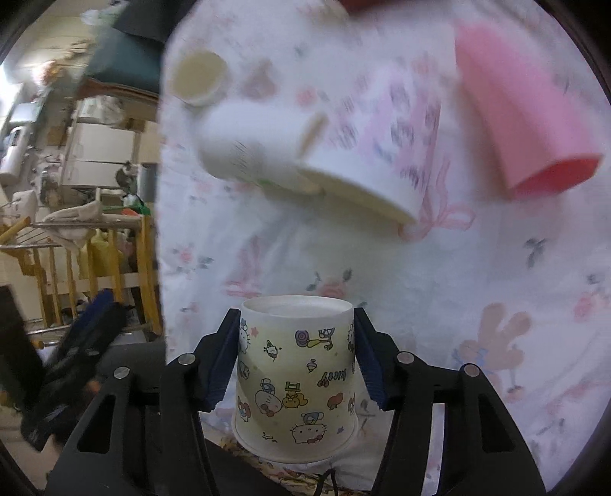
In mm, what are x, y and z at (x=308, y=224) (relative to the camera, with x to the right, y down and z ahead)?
(10, -22, 177)

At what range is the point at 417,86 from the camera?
8.2cm

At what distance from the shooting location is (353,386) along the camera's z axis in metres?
0.10

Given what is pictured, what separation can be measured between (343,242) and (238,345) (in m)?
0.10

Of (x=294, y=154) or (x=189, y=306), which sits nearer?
(x=294, y=154)

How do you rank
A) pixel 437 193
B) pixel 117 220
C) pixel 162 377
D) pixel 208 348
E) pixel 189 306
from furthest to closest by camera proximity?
pixel 117 220 → pixel 189 306 → pixel 437 193 → pixel 208 348 → pixel 162 377

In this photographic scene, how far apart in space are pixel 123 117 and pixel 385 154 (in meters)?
0.88

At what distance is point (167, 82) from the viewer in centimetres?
30.2

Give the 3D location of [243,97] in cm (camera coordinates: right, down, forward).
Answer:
(-5.9, -17.3, 21.5)

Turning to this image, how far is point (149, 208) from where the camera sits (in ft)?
5.18

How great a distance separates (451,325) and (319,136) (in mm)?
133

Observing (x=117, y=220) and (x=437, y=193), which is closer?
(x=437, y=193)

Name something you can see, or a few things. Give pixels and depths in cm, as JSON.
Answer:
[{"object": "cream cartoon-print paper cup", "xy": [296, 378], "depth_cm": 8.2}, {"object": "floral bed sheet", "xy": [497, 267], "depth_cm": 10.0}]

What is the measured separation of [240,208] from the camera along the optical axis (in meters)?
0.22

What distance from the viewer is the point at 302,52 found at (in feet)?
0.55

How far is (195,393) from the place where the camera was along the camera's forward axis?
0.07 meters

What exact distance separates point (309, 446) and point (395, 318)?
3.77 inches

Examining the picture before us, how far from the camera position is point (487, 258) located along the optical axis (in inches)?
4.11
